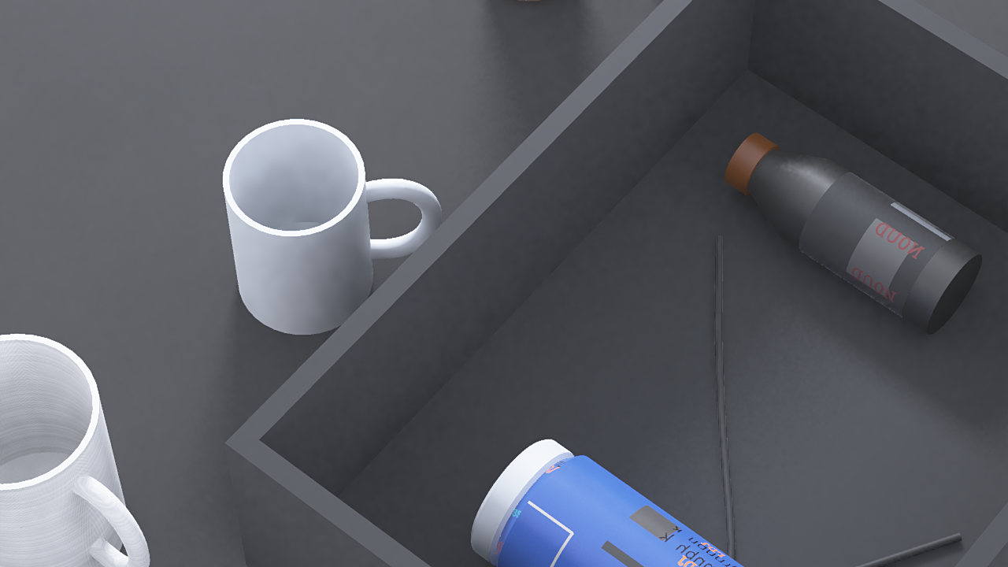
- range to the bottle at (857,231): 4.8 feet
- distance camera to pixel (933,304): 4.7 feet
- the jar at (579,519) camera distance: 4.4 feet
